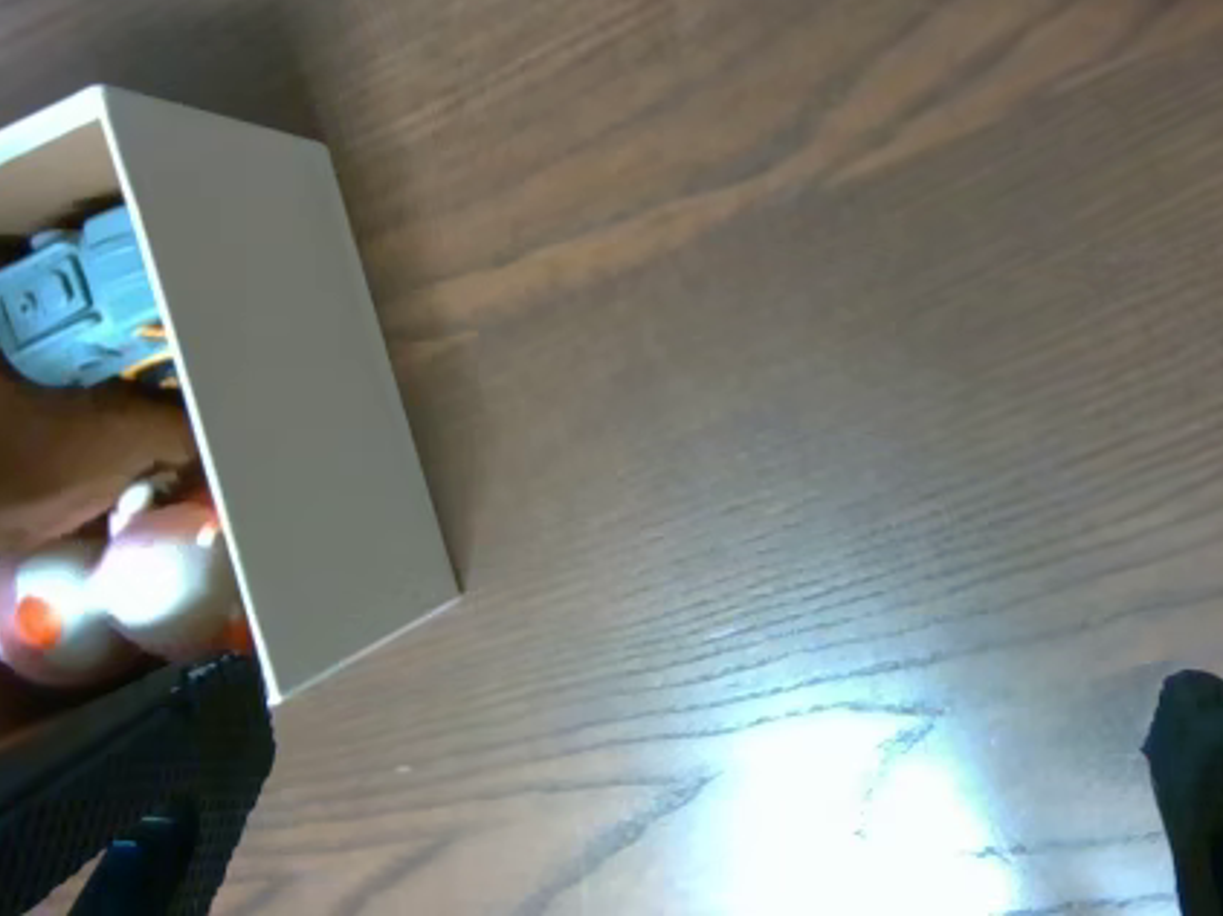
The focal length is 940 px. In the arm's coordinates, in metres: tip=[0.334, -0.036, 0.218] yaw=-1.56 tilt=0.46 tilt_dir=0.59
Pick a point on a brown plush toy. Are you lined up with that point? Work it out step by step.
Brown plush toy: at (4, 456)
Going straight down, the gripper lands at: (882, 461)
Gap right in the picture ≈ -0.294 m
Gap up in the picture ≈ -0.002 m
Picture right, in the arm's axes = (cos(yaw), sin(yaw)) = (cos(-1.56), sin(-1.56)) = (0.011, -1.000)
Picture up, in the arm's axes = (-sin(yaw), cos(yaw)) = (1.000, 0.011)
Move = gap right × picture right + gap up × picture up = -0.294 × (0.011, -1.000) + (-0.002) × (1.000, 0.011) = (-0.005, 0.294) m
Goal = tip + move = (0.334, -0.036) + (-0.005, 0.294) = (0.329, 0.258) m
Distance to move = √((-0.005)² + 0.294²) = 0.294 m
Lined up (within 0.02 m)? 0.294 ≥ 0.02, so no
